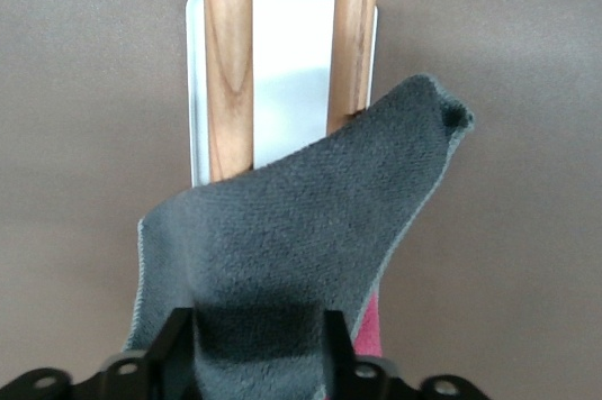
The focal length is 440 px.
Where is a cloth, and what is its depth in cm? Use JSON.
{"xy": [278, 244], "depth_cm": 14.6}
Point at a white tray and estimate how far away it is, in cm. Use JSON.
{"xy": [291, 20], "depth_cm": 24.8}
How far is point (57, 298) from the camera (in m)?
0.303
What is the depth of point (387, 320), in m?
0.312
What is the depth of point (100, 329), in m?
0.311
